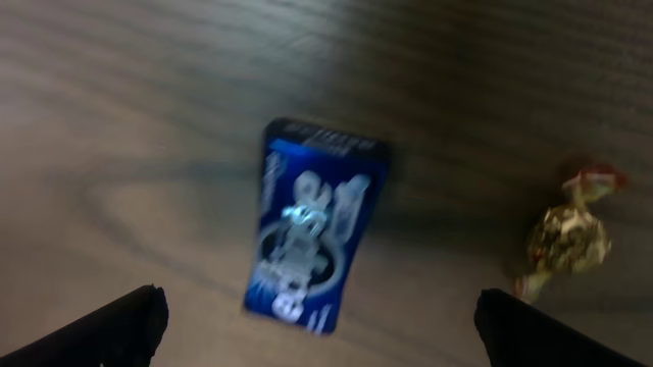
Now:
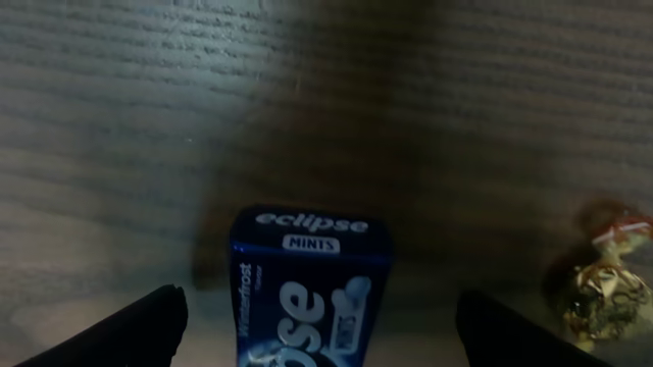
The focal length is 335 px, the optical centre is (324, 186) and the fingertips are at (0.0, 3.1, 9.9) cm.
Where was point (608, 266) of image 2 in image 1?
[572, 207]
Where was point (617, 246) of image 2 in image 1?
[583, 192]
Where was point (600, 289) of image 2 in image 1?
[560, 224]
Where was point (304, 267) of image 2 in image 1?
[320, 161]
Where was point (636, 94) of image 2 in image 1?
[626, 59]
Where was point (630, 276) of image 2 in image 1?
[589, 217]
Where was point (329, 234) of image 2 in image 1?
[342, 143]
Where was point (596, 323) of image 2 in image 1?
[553, 252]
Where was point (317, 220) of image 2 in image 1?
[335, 134]
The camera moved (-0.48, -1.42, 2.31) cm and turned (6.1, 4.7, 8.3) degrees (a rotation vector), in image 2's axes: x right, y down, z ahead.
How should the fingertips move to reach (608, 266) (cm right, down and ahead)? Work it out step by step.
Match in image 1: (572, 207)
Lens distortion: small
Corrected for the turn = (572, 207) rotated by (-6.1, -4.7, -8.3) degrees = (536, 208)
Disparity in x = 536 - 608 = -72 px
Pixels from centre = 536 - 324 = 212 px
Depth = (focal length · move right - pixels from centre · move ahead) / disparity = (335 · (-0.48) - 212 · 2.31) / (-72) = (-160.8 - 489.72) / (-72) = -650.52 / (-72) = 9.0 cm
Right of the camera = (x - centre x) · depth / focal length = (608 - 324) · 9.0 / 335 = 7.6 cm
Down from the camera = (y - centre y) · depth / focal length = (266 - 186) · 9.0 / 335 = 2.1 cm
From the fingertips = (right, down, depth) - fingertips = (7.6, 2.1, 9.0) - (0.0, 3.1, 9.9) = (7.6, -1.0, -0.9) cm
Would closing now pinch that exact spot? no
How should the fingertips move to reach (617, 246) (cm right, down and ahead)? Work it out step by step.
Match in image 1: (583, 192)
Lens distortion: small
Corrected for the turn = (583, 192) rotated by (-6.1, -4.7, -8.3) degrees = (543, 193)
Disparity in x = 543 - 617 = -74 px
Pixels from centre = 543 - 324 = 219 px
Depth = (focal length · move right - pixels from centre · move ahead) / disparity = (335 · (-0.48) - 219 · 2.31) / (-74) = (-160.8 - 505.89) / (-74) = -666.69 / (-74) = 9.0 cm
Right of the camera = (x - centre x) · depth / focal length = (617 - 324) · 9.0 / 335 = 7.9 cm
Down from the camera = (y - centre y) · depth / focal length = (246 - 186) · 9.0 / 335 = 1.6 cm
From the fingertips = (right, down, depth) - fingertips = (7.9, 1.6, 9.0) - (0.0, 3.1, 9.9) = (7.9, -1.5, -0.9) cm
Would closing now pinch that exact spot? no
